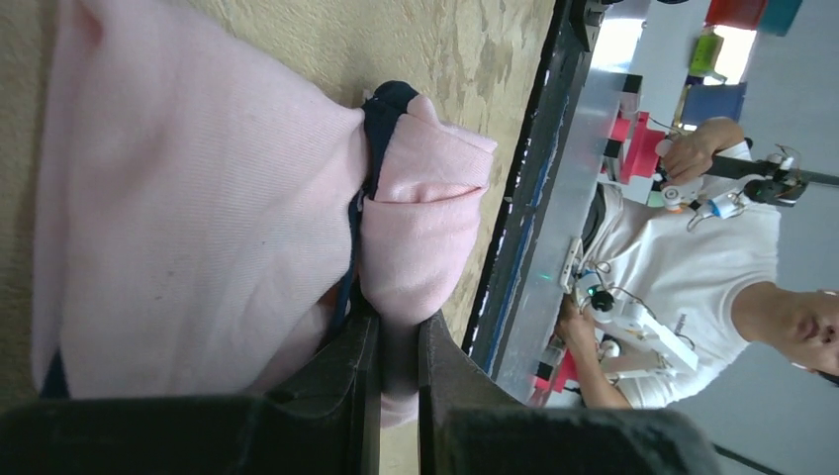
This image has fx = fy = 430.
<question>Would you say the pink fabric seen at 205,157 is left or right of the gripper? Reply in plain English.</question>
<answer>Easy: left.</answer>
